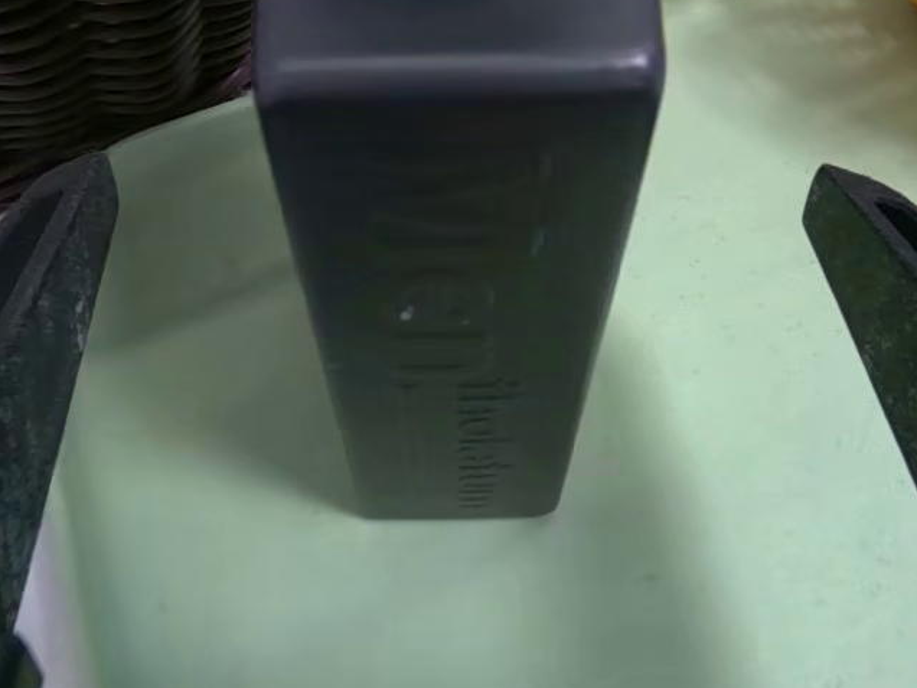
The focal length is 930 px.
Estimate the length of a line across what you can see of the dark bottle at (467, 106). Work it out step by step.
True size ≈ 3.1 cm
Edge pixels: (255, 106), (659, 106)
Size in pixels = 659 - 255 = 404 px
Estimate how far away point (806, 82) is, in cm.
20.5
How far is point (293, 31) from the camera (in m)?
0.07
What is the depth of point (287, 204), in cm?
8.3
